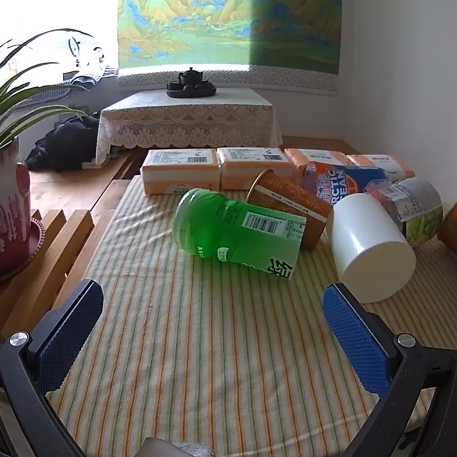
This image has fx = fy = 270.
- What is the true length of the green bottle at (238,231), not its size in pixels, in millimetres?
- Around 115 millimetres.
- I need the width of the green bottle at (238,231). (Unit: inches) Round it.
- Around 2 inches.
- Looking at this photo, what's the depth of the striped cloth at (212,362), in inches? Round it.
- Around 7 inches.
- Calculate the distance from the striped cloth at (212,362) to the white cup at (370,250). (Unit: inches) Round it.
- Around 6 inches.
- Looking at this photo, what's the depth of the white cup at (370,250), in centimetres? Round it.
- Around 18 centimetres.
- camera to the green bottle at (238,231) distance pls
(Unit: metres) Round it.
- Around 0.23 metres.
